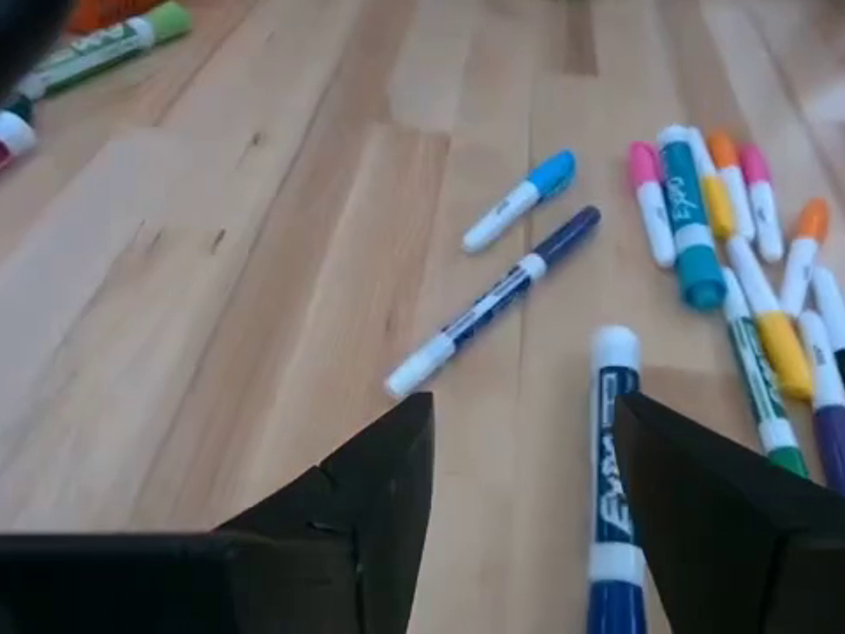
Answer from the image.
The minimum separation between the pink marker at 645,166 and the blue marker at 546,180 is 0.03 m.
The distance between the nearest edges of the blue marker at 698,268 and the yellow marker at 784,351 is 0.01 m.
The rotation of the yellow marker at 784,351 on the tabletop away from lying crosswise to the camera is 88°.
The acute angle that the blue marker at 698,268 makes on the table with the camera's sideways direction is 84°.
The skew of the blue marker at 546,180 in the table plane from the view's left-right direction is 45°.
